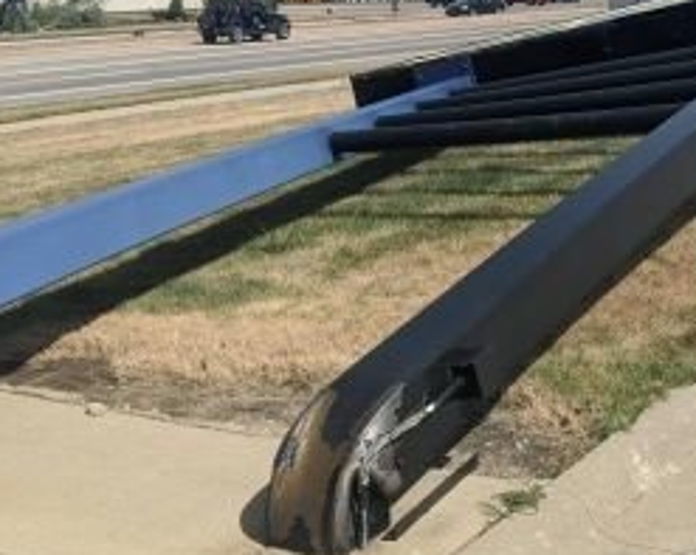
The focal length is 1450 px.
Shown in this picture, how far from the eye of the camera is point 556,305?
4.38m

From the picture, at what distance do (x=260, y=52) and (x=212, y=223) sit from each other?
3090 centimetres

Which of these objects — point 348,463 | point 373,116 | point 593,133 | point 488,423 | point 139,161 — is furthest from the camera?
point 139,161

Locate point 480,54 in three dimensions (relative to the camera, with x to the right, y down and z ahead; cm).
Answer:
(96, -162, 1042)

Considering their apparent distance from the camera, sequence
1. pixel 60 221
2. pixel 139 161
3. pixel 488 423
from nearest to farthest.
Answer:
1. pixel 488 423
2. pixel 60 221
3. pixel 139 161

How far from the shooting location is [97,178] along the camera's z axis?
10901 millimetres

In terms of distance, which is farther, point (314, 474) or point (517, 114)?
point (517, 114)

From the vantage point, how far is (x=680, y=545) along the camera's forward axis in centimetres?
381

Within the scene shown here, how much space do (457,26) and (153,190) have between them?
49.5 metres

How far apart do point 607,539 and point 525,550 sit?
0.27 metres

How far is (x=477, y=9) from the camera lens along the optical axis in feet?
254

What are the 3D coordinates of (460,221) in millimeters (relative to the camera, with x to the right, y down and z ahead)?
(612, -305, 7825)

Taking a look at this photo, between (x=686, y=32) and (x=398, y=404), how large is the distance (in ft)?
23.5

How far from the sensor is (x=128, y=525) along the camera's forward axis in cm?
416

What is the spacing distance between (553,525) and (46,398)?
7.65 ft

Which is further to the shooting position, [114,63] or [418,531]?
[114,63]

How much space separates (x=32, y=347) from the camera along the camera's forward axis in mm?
6198

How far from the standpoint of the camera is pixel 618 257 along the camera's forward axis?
191 inches

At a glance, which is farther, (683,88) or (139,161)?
(139,161)

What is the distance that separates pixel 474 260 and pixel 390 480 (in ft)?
10.3

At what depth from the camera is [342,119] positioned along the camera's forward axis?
27.9 ft

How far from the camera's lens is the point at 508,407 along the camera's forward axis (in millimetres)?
4739

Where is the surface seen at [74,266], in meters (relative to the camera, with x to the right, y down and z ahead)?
(-1.05, -0.05, 5.75)
